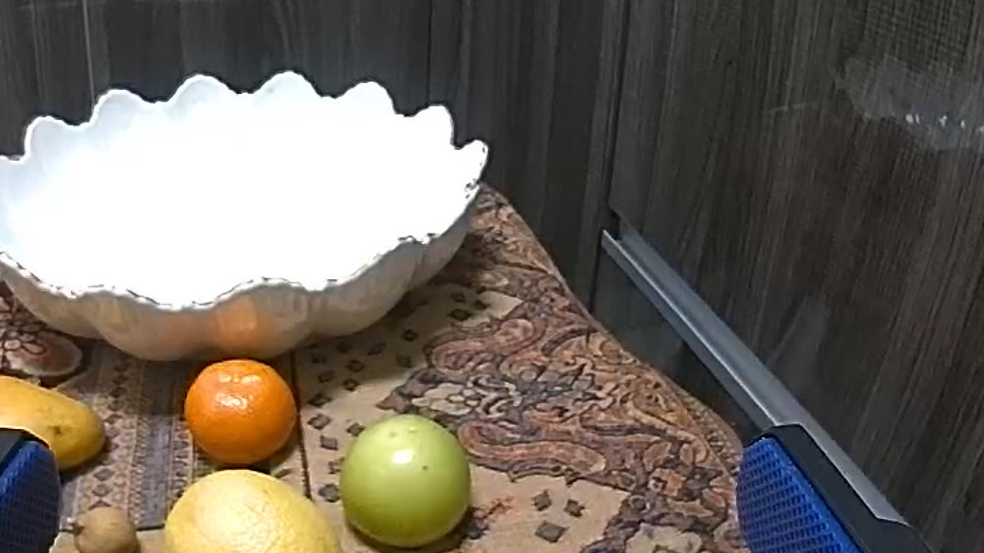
Q: Does the green apple have to move farther from or closer to the camera to get to the white scalloped bowl at x=214, y=219?
A: farther
Q: is the green apple more than 0.11 m across
Yes or no?
A: No
Q: Moving the white scalloped bowl at x=214, y=219 so it sits at the lemon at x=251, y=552: farther from the camera, or closer to the camera?
A: closer
Q: Toward which side of the frame must the white scalloped bowl at x=214, y=219 be moved to get to the green apple? Say left or right.
A: right
Q: Which lateral direction should the lemon be displaced in so that it is horizontally centred in the frame, the camera remaining stationary?
A: right
Q: Which is it in the photo: is the green apple up or down from the white scalloped bowl at x=214, y=219?
A: down
